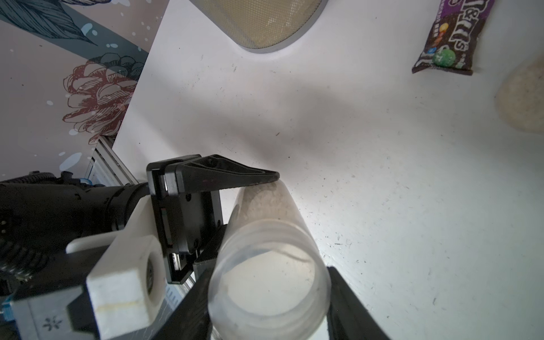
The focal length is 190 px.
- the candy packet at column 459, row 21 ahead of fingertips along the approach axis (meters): 0.20
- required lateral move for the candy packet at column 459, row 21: right
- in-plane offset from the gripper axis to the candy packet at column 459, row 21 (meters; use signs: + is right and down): (0.21, -0.13)
